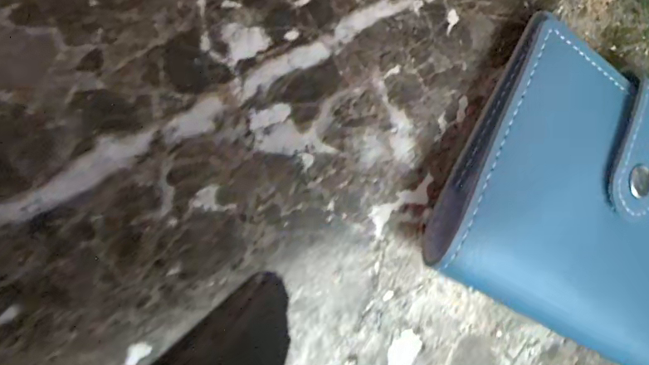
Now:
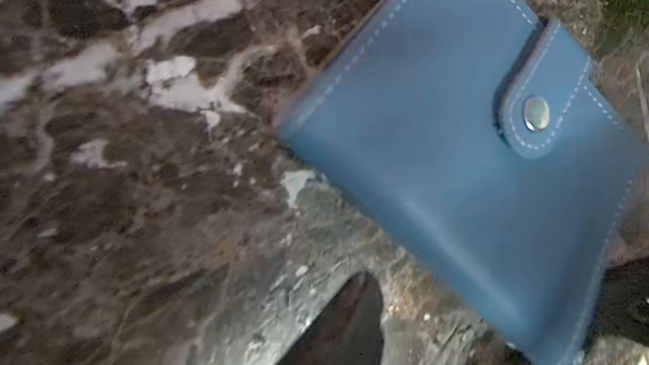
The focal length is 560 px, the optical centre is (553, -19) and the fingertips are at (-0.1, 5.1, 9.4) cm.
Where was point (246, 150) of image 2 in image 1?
[337, 187]
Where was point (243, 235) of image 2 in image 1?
[337, 265]
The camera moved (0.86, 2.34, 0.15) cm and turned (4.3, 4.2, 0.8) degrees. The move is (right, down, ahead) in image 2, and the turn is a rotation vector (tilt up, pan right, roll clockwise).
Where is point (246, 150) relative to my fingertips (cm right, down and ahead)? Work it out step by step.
In image 1: (337, 187)
Lens distortion: small
Without the rotation = (337, 187) rotated by (-4.3, -4.2, -0.8) degrees = (284, 247)
Disparity in y = 247 − 150 = 97 px
Pixels from centre = 247 − (-19) = 266 px
Depth = (focal length × move down − pixels from centre × move ahead) / disparity = (560 × 2.34 − 266 × 0.15) / 97 = (1310.4 − 39.9) / 97 = 1270.5 / 97 = 13.1 cm
Right of the camera ≈ -7.2 cm
Down from the camera ≈ 3.7 cm
Offset = (right, down, depth) − fingertips = (-7.2, 3.7, 13.1) − (-0.1, 5.1, 9.4) = (-7.1, -1.4, 3.7) cm
Would the fingertips close on that exact spot? no
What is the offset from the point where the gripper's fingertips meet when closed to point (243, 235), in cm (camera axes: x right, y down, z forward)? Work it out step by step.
In image 1: (337, 265)
Lens distortion: small
Without the rotation = (337, 265) rotated by (-4.3, -4.2, -0.8) degrees = (282, 334)
Disparity in y = 334 − 235 = 99 px
Pixels from centre = 334 − (-19) = 353 px
Depth = (focal length × move down − pixels from centre × move ahead) / disparity = (560 × 2.34 − 353 × 0.15) / 99 = (1310.4 − 52.95) / 99 = 1257.45 / 99 = 12.7 cm
Right of the camera ≈ -7.0 cm
Down from the camera ≈ 5.4 cm
Offset = (right, down, depth) − fingertips = (-7.0, 5.4, 12.7) − (-0.1, 5.1, 9.4) = (-6.9, 0.3, 3.3) cm
Would the fingertips close on that exact spot? no
